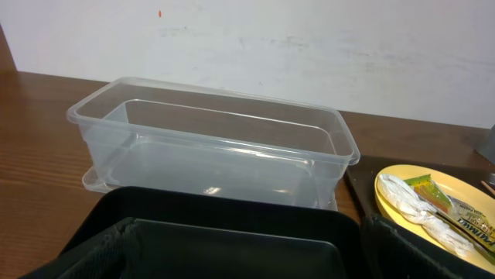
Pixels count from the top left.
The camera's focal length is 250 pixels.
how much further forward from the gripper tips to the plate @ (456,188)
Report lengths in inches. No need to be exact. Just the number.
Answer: 9
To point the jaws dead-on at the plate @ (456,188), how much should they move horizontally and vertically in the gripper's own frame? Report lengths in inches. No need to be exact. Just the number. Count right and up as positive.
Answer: 12, -6
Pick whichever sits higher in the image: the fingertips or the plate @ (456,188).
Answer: the plate @ (456,188)
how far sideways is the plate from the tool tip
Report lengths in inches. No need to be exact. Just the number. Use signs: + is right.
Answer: 12
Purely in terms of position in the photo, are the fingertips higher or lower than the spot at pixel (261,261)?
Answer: higher
